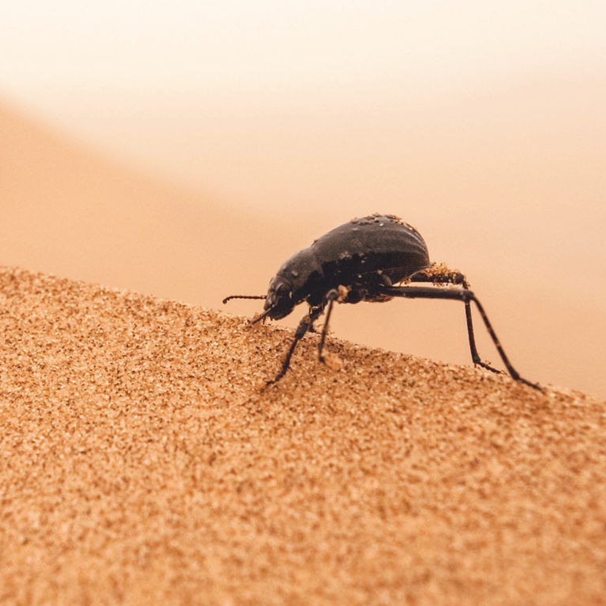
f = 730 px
I'd like the distance from the camera to the beetle shell. [centimeters] Tell me briefly.
Answer: Roughly 8.2 cm from the viewpoint.
longest dimension the beetle shell
[centimeters] Tell me briefly.
Answer: Roughly 1.9 cm.
